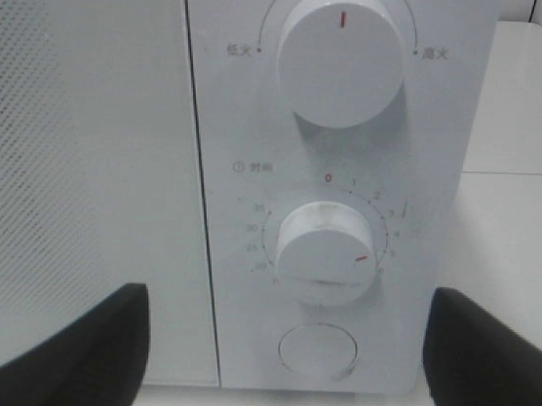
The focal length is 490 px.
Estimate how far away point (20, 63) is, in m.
0.155
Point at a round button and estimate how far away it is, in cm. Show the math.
Pixel: (318, 349)
Opposite edges: (279, 341), (355, 360)
Size in the image = √((355 − 279)² + (360 − 341)²) = 78 px
Physical size ≈ 3.6 cm
Depth = focal length × physical size / size in the image = 490 × 3.6 / 78 = 22.6 cm
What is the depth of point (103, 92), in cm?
16.0
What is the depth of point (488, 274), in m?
0.337
